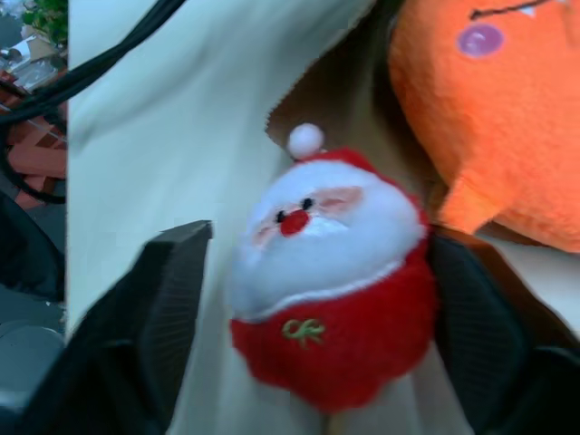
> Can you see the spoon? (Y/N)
N
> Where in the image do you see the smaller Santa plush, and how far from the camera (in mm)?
(330, 271), 83 millimetres
